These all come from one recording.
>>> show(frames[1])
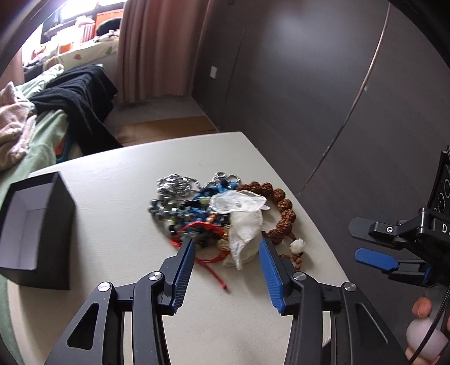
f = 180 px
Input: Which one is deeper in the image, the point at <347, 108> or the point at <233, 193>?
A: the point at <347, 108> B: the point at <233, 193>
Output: A
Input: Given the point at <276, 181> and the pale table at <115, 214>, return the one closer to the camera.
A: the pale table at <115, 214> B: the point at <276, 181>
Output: A
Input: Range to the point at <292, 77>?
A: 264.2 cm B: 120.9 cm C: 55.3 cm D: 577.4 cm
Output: C
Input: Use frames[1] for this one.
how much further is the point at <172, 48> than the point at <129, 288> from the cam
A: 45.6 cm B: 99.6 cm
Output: B
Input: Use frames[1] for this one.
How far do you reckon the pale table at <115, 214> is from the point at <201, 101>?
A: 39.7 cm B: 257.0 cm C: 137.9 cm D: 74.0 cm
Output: C
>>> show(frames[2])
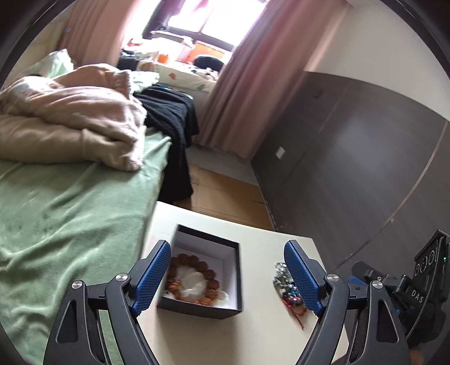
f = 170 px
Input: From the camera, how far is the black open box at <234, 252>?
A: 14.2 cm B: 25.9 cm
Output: B
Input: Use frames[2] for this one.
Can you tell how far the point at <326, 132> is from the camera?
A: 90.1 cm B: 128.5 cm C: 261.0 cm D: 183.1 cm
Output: A
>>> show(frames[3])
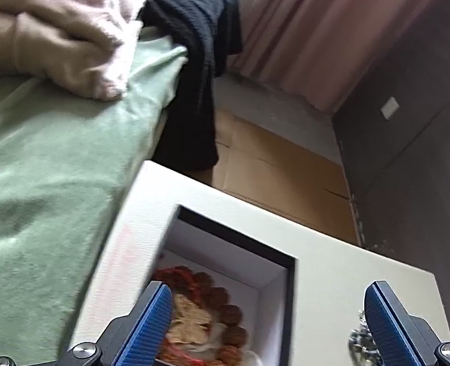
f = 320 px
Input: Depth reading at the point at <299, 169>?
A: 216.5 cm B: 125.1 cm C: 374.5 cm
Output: B
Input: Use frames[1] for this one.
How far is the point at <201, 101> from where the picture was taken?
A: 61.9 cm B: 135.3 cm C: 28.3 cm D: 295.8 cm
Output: B
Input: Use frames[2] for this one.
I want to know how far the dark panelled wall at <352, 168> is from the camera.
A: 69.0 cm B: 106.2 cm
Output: A
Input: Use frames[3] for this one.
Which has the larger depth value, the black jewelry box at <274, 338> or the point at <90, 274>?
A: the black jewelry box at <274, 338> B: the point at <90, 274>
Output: B
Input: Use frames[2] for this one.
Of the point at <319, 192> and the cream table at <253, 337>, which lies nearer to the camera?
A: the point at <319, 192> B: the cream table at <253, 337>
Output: B
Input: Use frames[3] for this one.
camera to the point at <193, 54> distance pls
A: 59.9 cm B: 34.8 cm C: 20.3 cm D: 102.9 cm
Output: A
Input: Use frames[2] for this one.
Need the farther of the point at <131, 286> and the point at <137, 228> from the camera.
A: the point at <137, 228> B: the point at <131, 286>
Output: A
